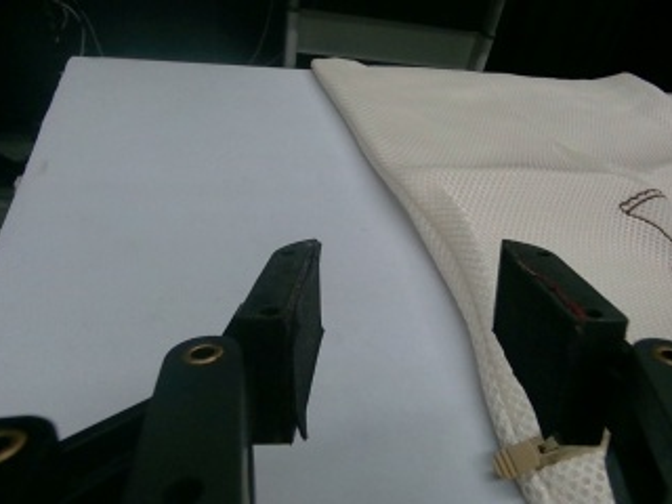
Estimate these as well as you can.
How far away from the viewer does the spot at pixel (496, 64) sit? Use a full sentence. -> The distance from the camera to the spot at pixel (496, 64) comes out to 121.8cm.
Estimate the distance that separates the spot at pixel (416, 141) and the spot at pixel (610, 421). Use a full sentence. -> A string stretched from the spot at pixel (416, 141) to the spot at pixel (610, 421) would measure 30.1cm.
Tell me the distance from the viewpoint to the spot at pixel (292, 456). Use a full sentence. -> In camera coordinates, the spot at pixel (292, 456) has a depth of 16.5cm.
